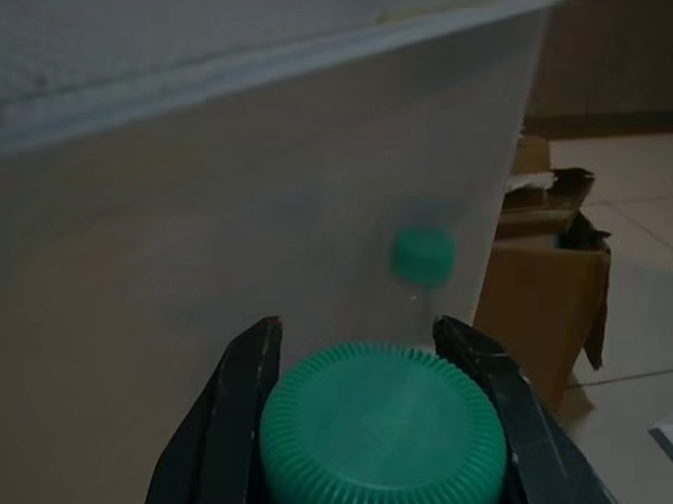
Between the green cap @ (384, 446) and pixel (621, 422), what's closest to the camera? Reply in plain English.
The green cap @ (384, 446) is closer to the camera.
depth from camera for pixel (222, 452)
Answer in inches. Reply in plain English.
It's roughly 2.7 inches from the lens.
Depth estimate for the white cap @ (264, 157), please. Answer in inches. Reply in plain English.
I can't spot any white cap.
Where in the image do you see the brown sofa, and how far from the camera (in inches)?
There isn't a brown sofa in this view.
